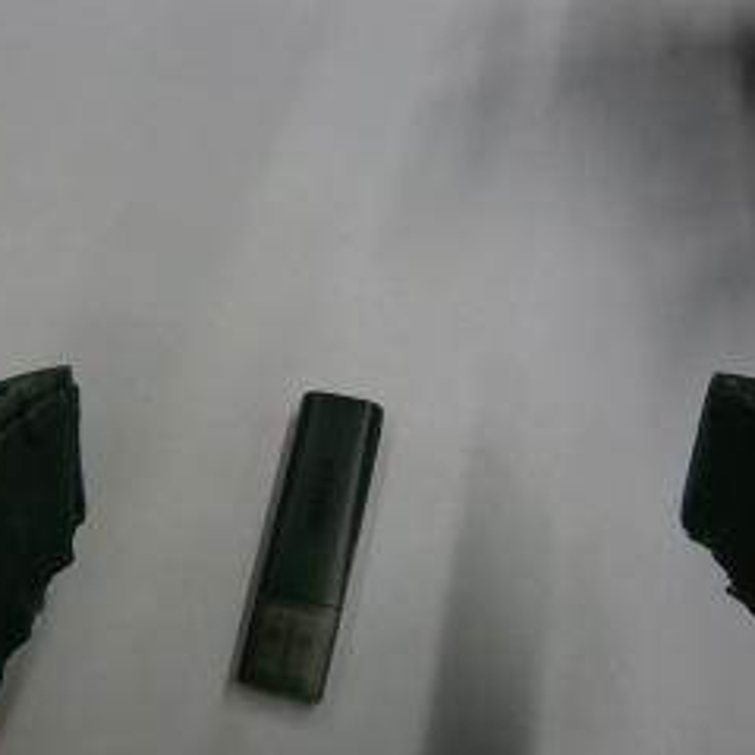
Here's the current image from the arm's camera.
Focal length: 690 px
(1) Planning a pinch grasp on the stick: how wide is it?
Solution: The estimated width of the stick is 0.7 inches.
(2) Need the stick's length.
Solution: At full length, the stick measures close to 2.3 inches.
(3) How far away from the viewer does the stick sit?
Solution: The estimated depth of the stick from the camera is 5.2 inches.
